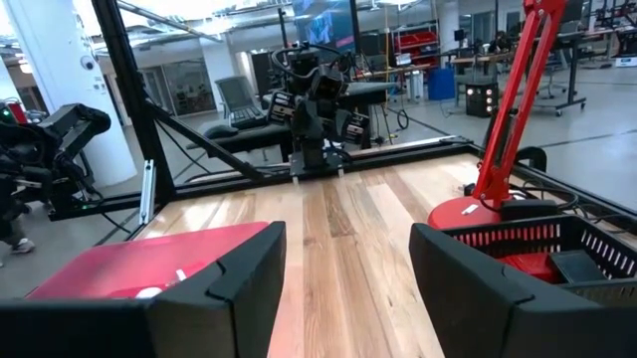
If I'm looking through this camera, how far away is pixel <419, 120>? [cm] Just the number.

526

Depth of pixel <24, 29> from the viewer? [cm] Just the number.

327

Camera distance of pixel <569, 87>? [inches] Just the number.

186

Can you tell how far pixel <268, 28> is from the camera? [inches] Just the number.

202

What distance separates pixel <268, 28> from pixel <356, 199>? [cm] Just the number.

521

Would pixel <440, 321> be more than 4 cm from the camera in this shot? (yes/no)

Yes.

